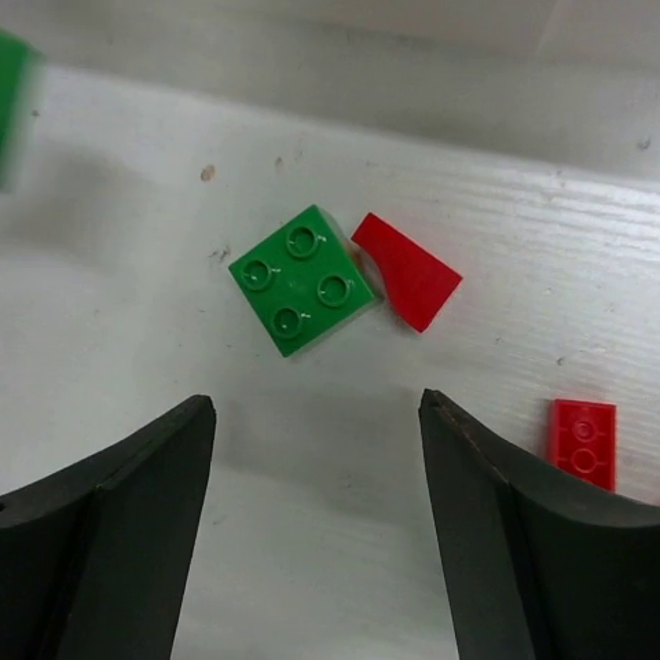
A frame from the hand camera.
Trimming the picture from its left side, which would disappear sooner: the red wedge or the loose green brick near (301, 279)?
the loose green brick
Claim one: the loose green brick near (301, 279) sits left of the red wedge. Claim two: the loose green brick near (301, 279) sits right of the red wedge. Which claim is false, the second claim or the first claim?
the second claim
